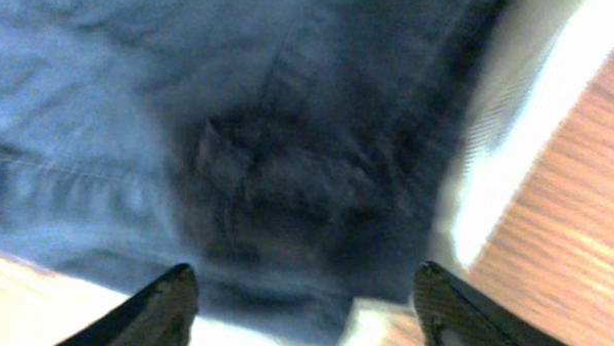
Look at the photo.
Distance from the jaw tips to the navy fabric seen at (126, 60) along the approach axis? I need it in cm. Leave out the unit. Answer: 7.6
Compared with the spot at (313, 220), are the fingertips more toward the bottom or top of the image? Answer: bottom
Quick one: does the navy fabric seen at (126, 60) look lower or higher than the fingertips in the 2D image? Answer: higher
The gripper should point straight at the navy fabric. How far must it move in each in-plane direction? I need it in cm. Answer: left by 7.7; up by 4.9
